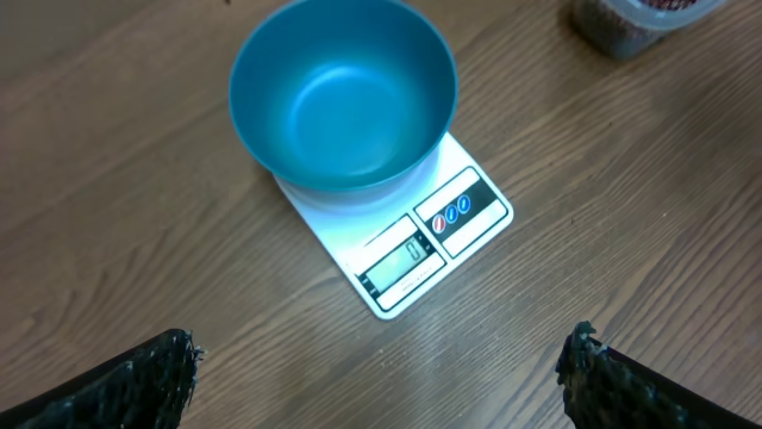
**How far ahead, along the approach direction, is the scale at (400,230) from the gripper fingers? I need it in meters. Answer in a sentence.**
The along-axis distance from the fingertips to the scale at (400,230) works out to 0.221 m.

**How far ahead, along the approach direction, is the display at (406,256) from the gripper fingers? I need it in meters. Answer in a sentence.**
The along-axis distance from the fingertips to the display at (406,256) works out to 0.208 m.

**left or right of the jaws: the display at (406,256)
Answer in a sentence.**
To line up with the display at (406,256), the gripper must shift right.

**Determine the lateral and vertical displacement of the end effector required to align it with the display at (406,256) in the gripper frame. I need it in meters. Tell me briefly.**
It's 0.020 m to the right and 0.104 m down.

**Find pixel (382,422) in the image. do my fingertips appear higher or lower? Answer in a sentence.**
The fingertips are higher in the image.

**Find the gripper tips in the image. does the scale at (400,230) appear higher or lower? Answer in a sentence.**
In the image, the scale at (400,230) appears higher than the gripper tips.

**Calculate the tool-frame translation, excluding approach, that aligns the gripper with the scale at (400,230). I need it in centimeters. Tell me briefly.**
Move 1.5 cm to the right and 8.5 cm down.

